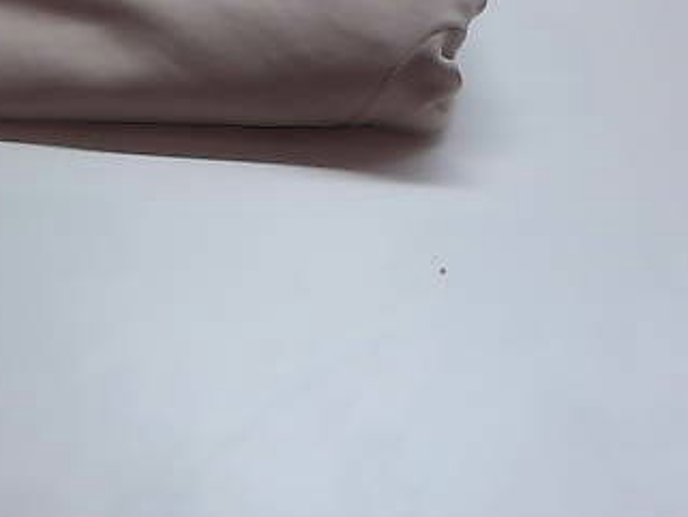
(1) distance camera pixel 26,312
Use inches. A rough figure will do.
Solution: 11 inches.
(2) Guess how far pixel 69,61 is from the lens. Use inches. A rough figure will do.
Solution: 14 inches.
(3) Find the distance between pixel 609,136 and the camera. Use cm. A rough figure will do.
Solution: 37 centimeters.
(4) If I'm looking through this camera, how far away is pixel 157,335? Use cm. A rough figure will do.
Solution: 28 centimeters.
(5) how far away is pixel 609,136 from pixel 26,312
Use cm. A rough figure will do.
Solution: 22 centimeters.
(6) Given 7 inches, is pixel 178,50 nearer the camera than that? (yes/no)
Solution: No.
